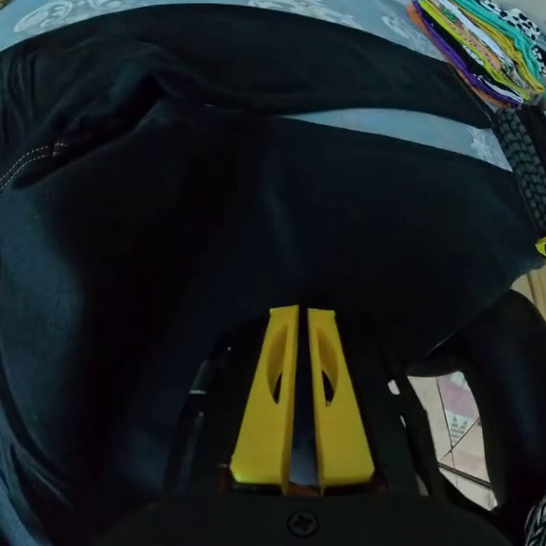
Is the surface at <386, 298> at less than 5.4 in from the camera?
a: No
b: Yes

a: No

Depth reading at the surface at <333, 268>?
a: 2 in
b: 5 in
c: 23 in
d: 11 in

d: 11 in

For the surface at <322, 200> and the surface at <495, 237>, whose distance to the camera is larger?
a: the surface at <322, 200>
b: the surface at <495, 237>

b: the surface at <495, 237>

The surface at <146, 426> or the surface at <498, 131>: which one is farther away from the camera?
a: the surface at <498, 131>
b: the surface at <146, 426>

a: the surface at <498, 131>

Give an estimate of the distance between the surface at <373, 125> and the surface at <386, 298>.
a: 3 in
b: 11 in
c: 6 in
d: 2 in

b: 11 in

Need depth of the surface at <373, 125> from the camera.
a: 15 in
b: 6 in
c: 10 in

a: 15 in

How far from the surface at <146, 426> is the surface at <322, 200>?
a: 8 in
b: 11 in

b: 11 in

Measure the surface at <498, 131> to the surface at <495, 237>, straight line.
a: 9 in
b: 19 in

b: 19 in

